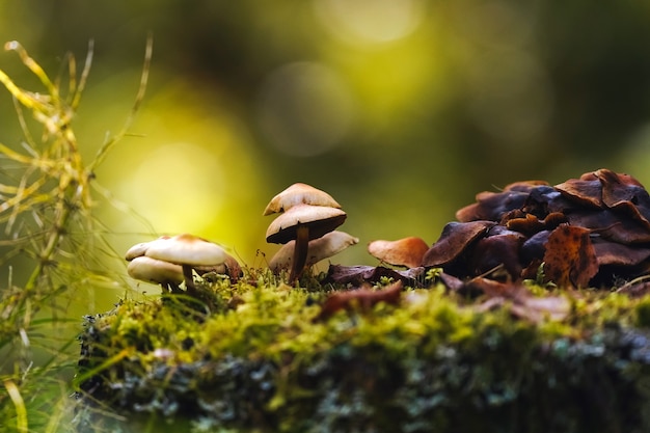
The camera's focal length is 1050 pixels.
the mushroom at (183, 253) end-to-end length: 1 inch
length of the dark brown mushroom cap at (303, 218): 1 inch
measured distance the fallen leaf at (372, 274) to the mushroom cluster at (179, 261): 3 inches
